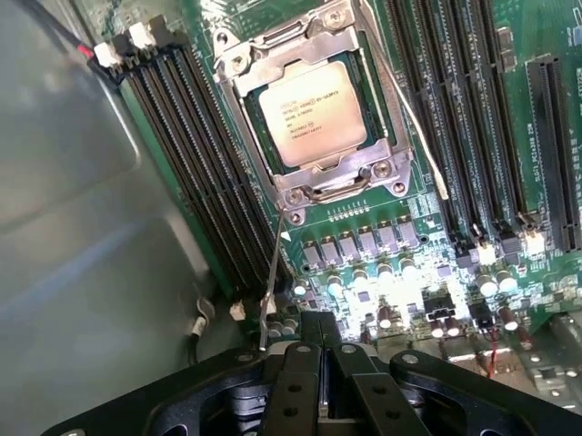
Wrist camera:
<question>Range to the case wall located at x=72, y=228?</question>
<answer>14.1 cm</answer>
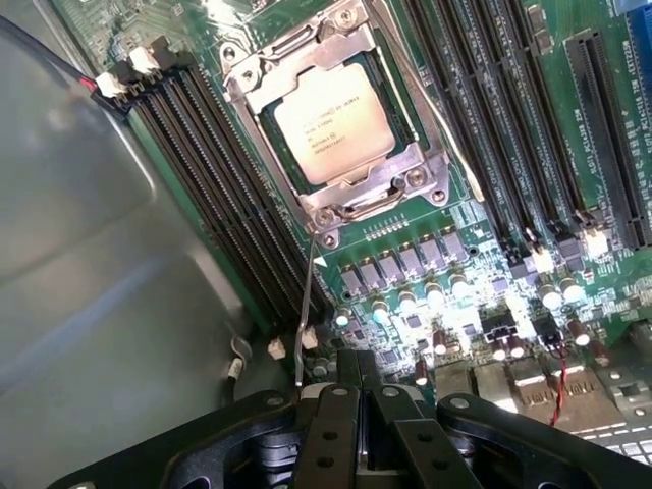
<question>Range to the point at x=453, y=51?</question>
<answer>15.4 cm</answer>
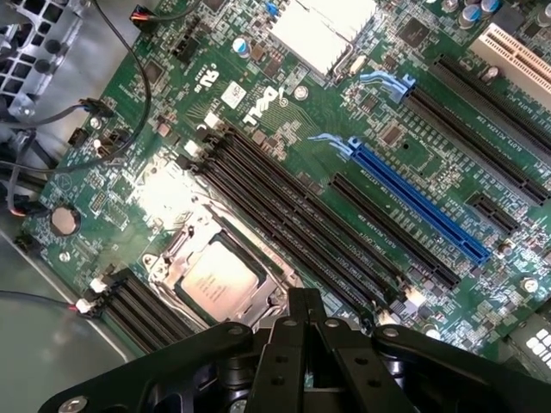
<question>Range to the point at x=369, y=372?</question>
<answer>8.2 cm</answer>
